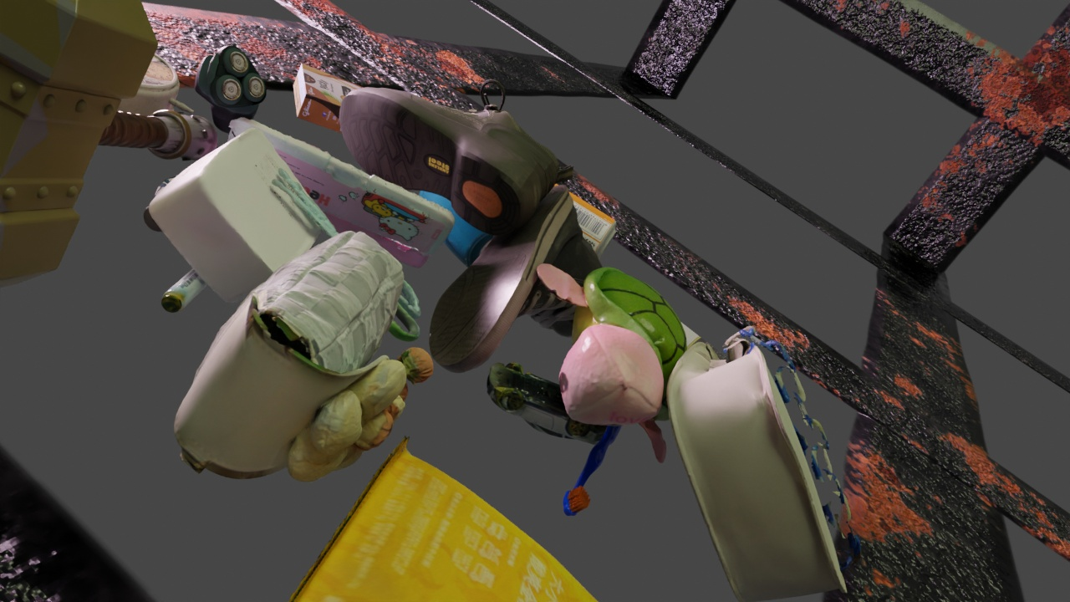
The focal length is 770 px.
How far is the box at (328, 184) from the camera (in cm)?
70.0
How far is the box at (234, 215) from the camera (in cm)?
57.0
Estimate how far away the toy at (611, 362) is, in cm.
63.1
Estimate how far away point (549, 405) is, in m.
0.603
